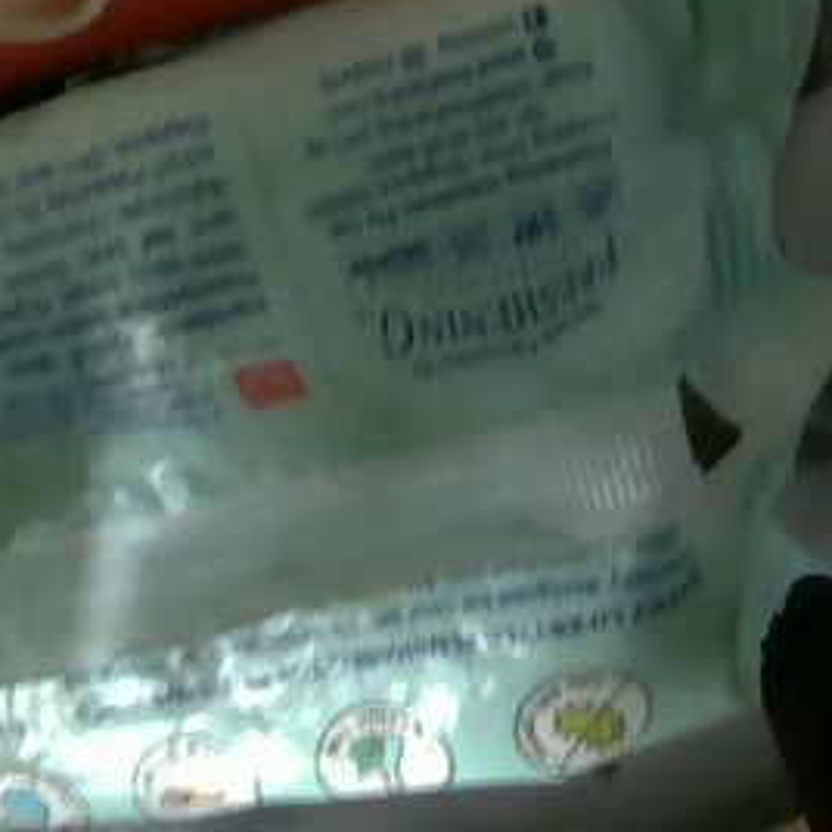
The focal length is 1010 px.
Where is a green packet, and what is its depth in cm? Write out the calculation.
Position in the image: (181, 355)
Endpoints: (122, 78), (292, 607)
Apparent span = sqrt((292 - 122)**2 + (607 - 78)**2) = 556 px
True span ~ 4.8 cm
Distance from the camera = focal length * true span / apparent span = 1010 * 4.8 / 556 = 8.7 cm
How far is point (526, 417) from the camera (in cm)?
8.4
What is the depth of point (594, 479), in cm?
8.5
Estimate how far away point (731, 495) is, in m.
0.086
